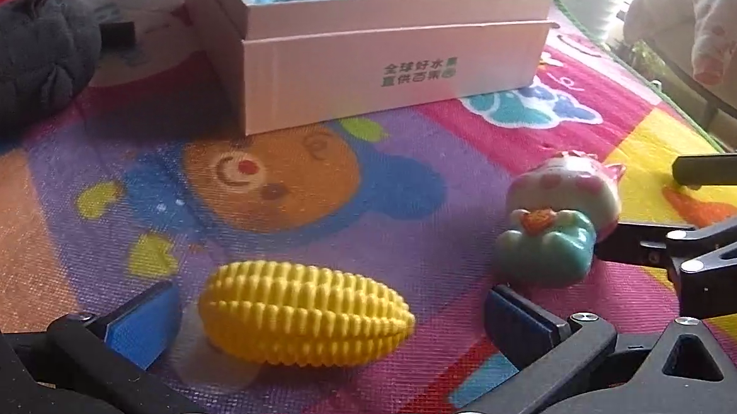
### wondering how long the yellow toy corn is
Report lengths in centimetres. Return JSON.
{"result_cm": 6.8}

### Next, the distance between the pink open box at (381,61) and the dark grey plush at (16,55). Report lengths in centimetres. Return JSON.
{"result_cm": 19.4}

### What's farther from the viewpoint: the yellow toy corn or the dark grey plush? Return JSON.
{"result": "dark grey plush"}

